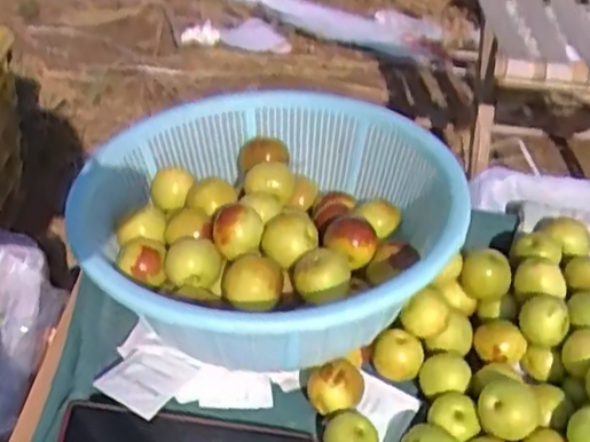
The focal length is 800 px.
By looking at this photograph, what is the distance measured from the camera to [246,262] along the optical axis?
1.731ft

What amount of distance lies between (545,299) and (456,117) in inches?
33.34

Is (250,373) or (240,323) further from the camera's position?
(250,373)

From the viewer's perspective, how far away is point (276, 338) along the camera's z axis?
471mm

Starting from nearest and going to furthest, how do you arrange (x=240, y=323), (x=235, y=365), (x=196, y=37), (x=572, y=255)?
(x=240, y=323), (x=235, y=365), (x=572, y=255), (x=196, y=37)

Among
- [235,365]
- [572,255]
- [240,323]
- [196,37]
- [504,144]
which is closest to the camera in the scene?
[240,323]

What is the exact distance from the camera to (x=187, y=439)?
55.6 cm

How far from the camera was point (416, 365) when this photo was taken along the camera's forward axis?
22.36 inches

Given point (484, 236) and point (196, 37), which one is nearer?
point (484, 236)

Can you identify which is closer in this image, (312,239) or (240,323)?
(240,323)

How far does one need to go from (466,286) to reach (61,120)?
2.759 ft

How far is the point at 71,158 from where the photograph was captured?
1204 mm

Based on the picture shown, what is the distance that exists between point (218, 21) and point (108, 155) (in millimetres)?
1059

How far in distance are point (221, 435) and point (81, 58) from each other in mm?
1008

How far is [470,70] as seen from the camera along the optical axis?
4.514ft

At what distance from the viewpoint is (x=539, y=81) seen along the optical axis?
976 millimetres

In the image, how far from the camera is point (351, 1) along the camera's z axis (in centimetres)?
179.6

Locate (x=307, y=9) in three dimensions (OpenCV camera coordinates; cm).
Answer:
(2.5, -41.6, 158.4)

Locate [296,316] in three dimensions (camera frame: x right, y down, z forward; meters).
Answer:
(0.001, 0.055, 0.459)

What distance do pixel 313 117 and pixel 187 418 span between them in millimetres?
256

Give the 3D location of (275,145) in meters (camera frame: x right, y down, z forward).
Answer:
(-0.015, -0.059, 0.630)

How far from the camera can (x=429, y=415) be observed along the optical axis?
54.8 cm

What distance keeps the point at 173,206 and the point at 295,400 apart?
6.88 inches
